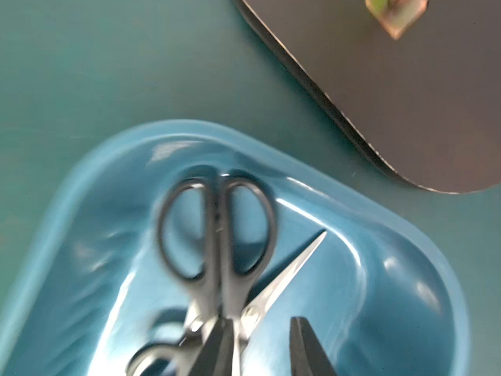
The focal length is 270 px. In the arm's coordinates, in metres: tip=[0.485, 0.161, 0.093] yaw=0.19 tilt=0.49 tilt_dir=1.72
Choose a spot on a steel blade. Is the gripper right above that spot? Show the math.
Steel blade: at (286, 274)
Where the gripper would land: (250, 288)
Offset right in the image ≈ 0.022 m
Offset up in the image ≈ 0.003 m
Image right, in the arm's axes = (cos(yaw), sin(yaw)) = (cos(0.19), sin(0.19)) = (0.982, 0.189)
Image up, in the arm's axes = (-sin(yaw), cos(yaw)) = (-0.189, 0.982)
Move = offset right × image right + offset up × image up = 0.022 × (0.982, 0.189) + 0.003 × (-0.189, 0.982) = (0.021, 0.007) m
Goal = tip + move = (0.485, 0.161) + (0.021, 0.007) = (0.506, 0.168) m
Distance to move = √(0.021² + 0.007²) = 0.022 m
Lined up (within 0.02 m)? 0.022 ≥ 0.02, so no
